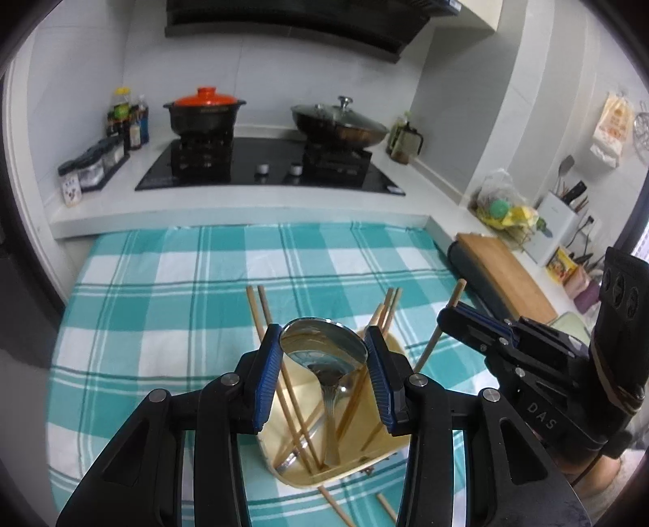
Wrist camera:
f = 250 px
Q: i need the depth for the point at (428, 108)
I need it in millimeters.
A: Approximately 836mm
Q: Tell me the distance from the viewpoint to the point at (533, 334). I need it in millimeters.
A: Approximately 114mm
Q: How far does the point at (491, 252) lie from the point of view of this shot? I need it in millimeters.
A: Approximately 539mm
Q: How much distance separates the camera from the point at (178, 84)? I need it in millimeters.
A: Approximately 620mm
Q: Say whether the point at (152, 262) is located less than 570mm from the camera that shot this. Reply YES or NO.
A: YES
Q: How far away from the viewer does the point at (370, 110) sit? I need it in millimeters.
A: Approximately 921mm
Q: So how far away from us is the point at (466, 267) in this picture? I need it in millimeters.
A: Approximately 523mm
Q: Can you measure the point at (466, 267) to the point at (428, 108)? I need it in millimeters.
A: Approximately 754mm
